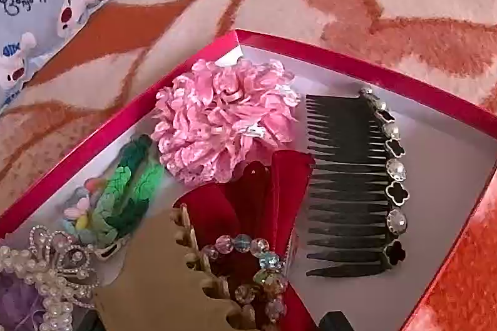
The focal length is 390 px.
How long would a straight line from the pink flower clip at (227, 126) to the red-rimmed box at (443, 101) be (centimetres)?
Roughly 12.4 cm.
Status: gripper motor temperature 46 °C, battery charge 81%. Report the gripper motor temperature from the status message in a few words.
46 °C
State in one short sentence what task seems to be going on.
Hair accessories are being sorted or picked up in a shallow box.
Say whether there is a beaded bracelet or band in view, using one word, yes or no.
Yes
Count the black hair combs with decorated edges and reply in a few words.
One black comb
